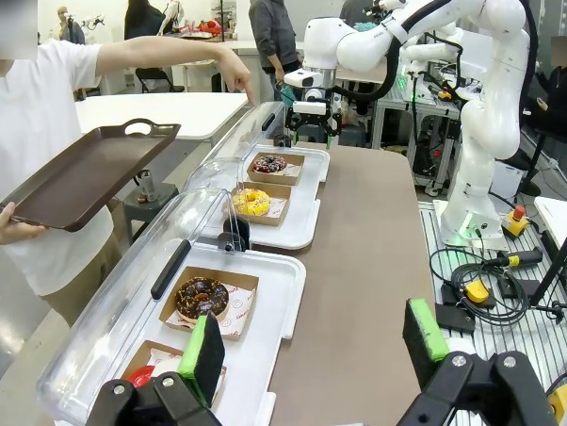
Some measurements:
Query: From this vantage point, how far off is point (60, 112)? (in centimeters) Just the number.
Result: 61.5
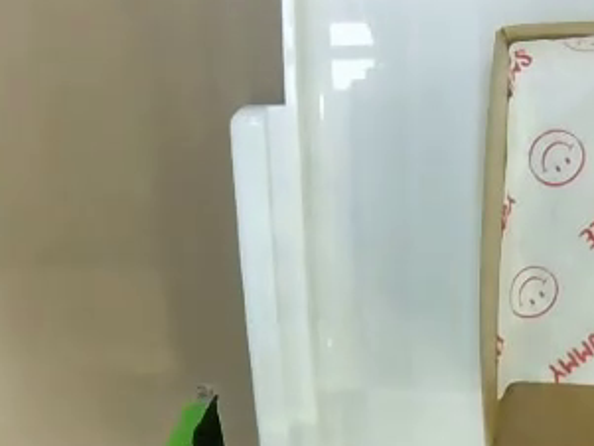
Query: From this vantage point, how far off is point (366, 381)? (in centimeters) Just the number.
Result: 23.6
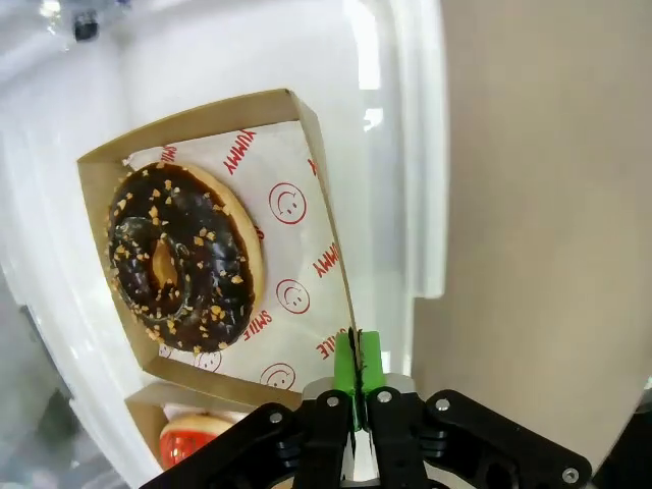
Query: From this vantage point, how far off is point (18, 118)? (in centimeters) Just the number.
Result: 17.7
